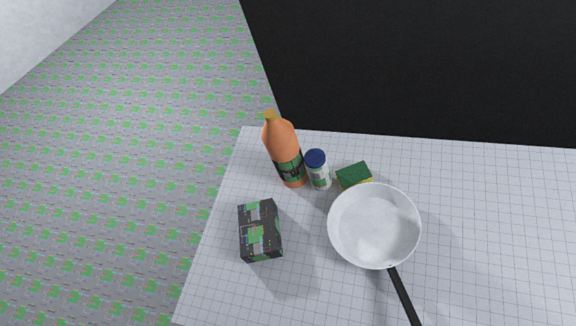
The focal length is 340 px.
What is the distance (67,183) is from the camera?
2507 millimetres

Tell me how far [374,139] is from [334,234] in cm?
33.9

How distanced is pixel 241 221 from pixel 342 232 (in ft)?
0.929

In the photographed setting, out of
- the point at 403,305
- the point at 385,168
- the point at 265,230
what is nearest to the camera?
the point at 403,305

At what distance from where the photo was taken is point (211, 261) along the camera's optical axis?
0.992m

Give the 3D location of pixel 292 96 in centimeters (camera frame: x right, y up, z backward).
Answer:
(2.2, 28.9, -150.1)

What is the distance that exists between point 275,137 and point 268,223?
9.86 inches

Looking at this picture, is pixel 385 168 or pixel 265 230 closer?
pixel 265 230

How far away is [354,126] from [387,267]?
0.857m

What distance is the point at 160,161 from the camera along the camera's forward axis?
2.423m

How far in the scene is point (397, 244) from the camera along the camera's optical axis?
90.1 centimetres

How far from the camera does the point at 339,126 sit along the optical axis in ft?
5.270

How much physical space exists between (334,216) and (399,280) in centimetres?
23.5

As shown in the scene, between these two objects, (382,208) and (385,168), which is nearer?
(382,208)

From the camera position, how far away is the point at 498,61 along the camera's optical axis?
110.5cm

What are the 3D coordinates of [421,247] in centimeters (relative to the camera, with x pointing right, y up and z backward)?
(34.5, -21.7, -88.9)

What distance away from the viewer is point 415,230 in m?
0.886

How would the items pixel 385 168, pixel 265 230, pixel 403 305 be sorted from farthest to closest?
pixel 385 168 → pixel 265 230 → pixel 403 305

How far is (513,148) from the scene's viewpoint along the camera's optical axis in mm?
972

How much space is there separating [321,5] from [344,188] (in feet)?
1.900

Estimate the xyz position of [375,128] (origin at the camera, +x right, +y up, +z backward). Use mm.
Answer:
(395, 157, -1556)

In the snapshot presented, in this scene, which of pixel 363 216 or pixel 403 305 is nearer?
pixel 403 305

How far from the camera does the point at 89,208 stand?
7.681 feet
